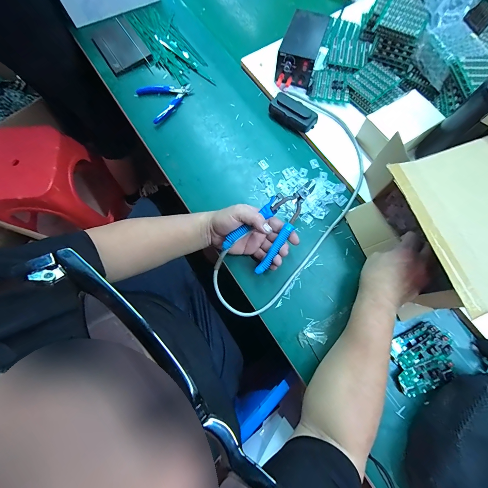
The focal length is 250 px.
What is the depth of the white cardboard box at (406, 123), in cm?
50.8
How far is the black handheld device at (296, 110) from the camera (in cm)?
55.9
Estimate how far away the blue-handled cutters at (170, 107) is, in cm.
59.6
